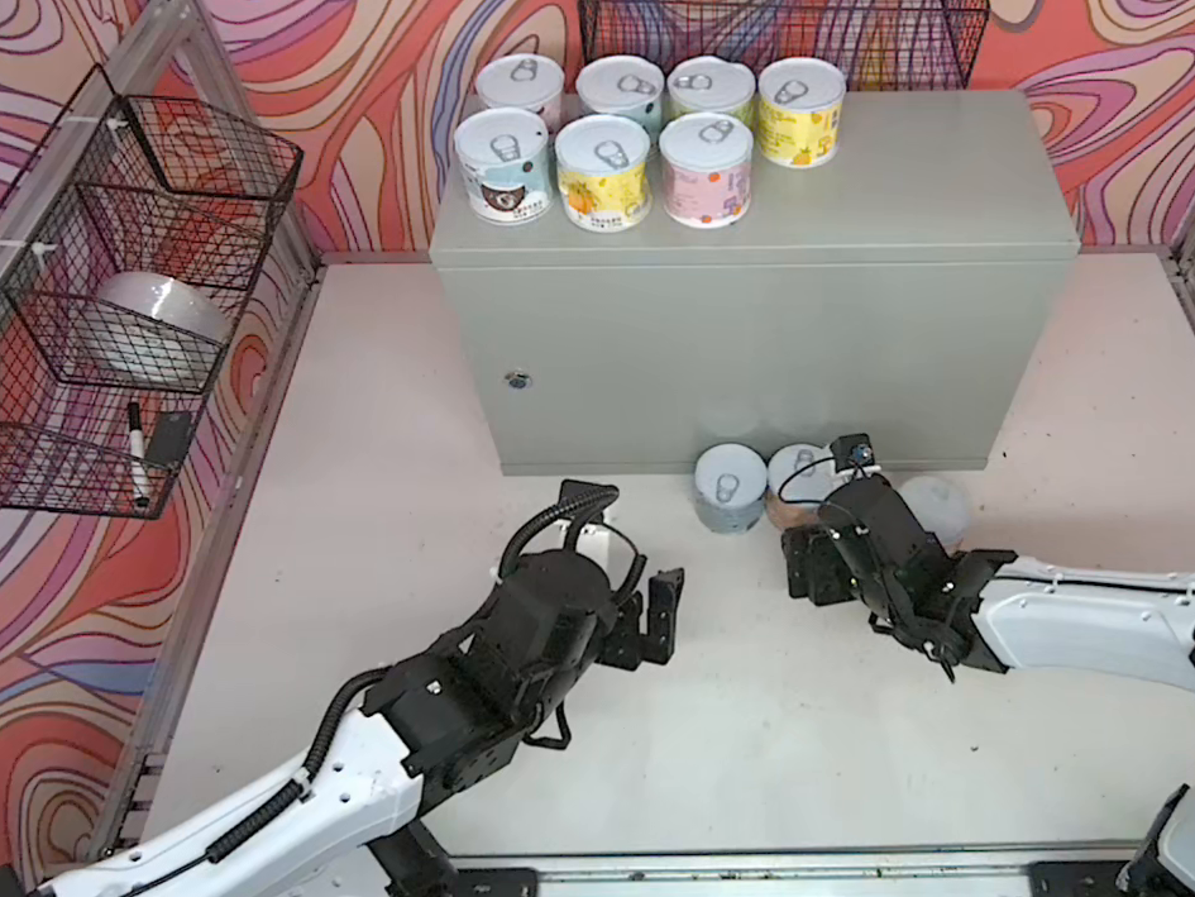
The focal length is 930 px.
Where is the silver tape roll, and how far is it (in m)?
(152, 311), 0.747 m
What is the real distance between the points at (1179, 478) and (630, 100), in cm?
73.5
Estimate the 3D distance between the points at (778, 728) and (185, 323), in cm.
61.5
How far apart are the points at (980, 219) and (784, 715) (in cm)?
48.4
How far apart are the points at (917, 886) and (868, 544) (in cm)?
31.0
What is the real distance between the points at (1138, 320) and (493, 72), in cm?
84.8
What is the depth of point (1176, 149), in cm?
117.5
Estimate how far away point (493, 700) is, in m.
0.605
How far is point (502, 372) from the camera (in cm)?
88.7
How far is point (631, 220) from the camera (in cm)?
76.2
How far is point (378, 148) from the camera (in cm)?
113.9
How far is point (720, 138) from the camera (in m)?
0.753
